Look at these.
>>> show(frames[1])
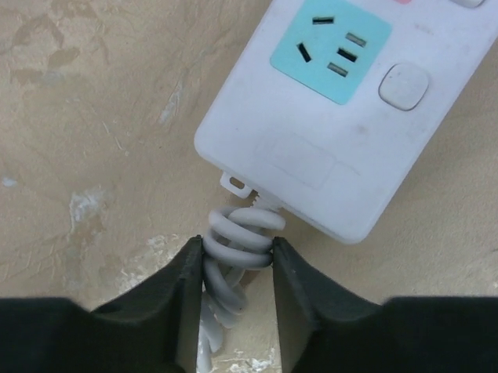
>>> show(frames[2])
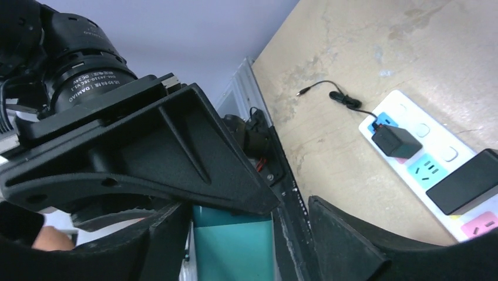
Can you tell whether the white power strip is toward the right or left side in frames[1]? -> right
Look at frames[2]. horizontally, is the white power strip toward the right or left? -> right
